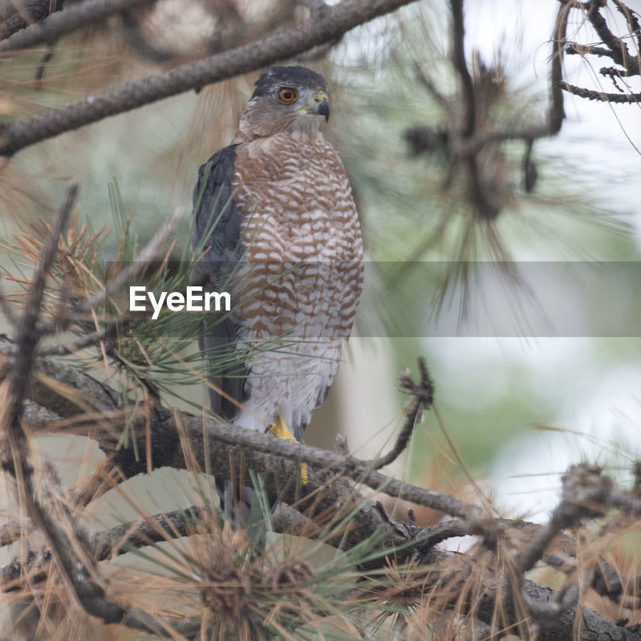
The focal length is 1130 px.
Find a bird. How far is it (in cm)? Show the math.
Pixel: (277, 260)
Edges: (247, 506), (287, 66)
Size in the image = sqrt((287 - 247)^2 + (506 - 66)^2) = 442 px
Real size: about 36.0 cm
Distance = focal length * real size / size in the image = 1130 * 36.0 / 442 = 92.0 cm
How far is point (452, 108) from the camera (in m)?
1.034
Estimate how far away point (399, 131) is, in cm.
108.0
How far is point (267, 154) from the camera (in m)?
0.942
